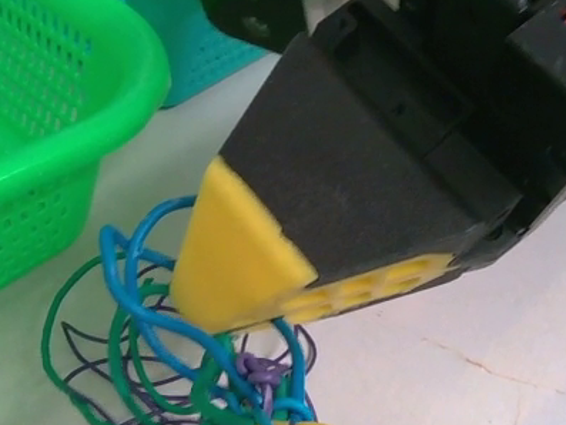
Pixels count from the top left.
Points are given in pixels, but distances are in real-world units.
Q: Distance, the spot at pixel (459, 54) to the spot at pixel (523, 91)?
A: 1.8 centimeters
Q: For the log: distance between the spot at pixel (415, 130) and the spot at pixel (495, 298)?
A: 21.8 centimeters
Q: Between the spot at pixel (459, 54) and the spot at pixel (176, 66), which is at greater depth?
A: the spot at pixel (176, 66)
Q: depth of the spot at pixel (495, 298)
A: 30.5 centimeters
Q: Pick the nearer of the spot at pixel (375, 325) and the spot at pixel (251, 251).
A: the spot at pixel (251, 251)
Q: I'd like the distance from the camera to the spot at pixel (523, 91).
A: 9.9 centimeters
